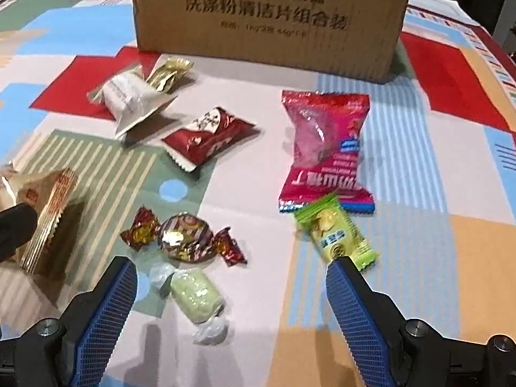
The pale green candy or the dark red wrapper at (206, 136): which is wider in real life? Answer in JSON.

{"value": "dark red wrapper"}

Where the pink packet is the reference, is the pale green candy right or left of it in the photo? Answer in JSON.

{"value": "left"}

Someone wants to drag the pink packet to the dark red wrapper. Do they drag it right or left in the picture? Answer in JSON.

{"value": "left"}

Determine whether the pink packet is down or up from the pale green candy in the image. Answer in JSON.

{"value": "up"}

In the photo, compared with the dark red wrapper, is the pale green candy down or up? Answer in JSON.

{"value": "down"}

